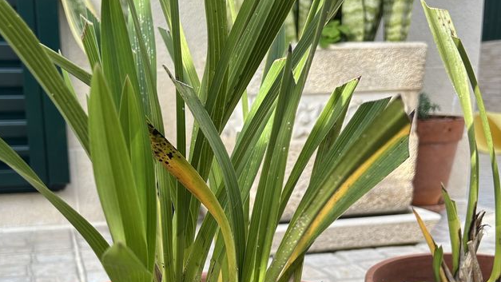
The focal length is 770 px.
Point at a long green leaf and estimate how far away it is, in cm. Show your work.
Pixel: (463, 93)
Endpoints: (441, 9), (465, 249)
Span in pixels = sqrt((465 - 441)^2 + (249 - 9)^2) = 241 px
True span: about 20.0 cm
Depth = focal length * true span / span in pixels = 770 * 20.0 / 241 = 63.9 cm
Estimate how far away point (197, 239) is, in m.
0.553
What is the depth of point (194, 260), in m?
0.558
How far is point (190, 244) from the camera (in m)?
0.560
